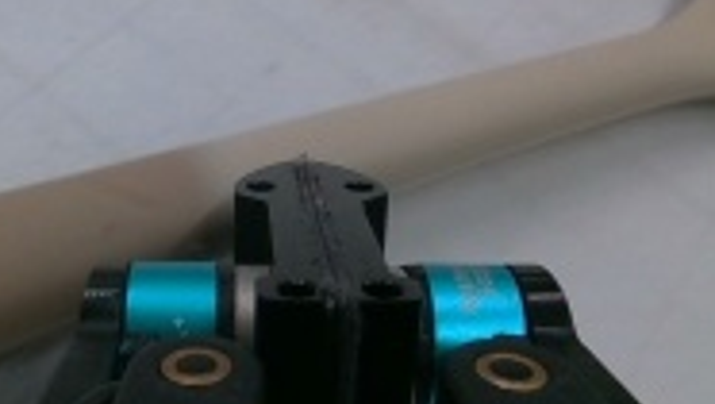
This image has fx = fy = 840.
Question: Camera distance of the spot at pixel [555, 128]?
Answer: roughly 14.5 centimetres

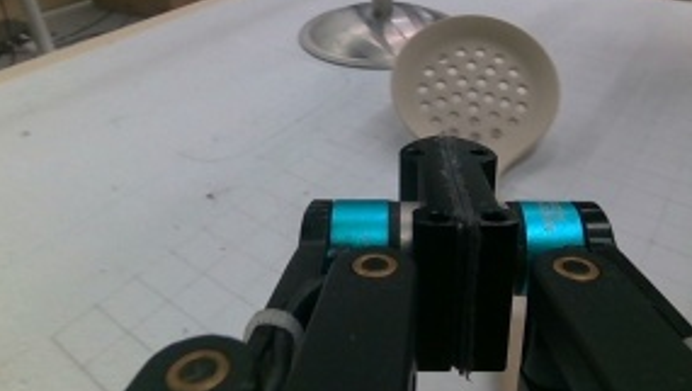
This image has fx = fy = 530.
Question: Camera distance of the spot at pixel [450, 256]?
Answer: roughly 7.5 centimetres

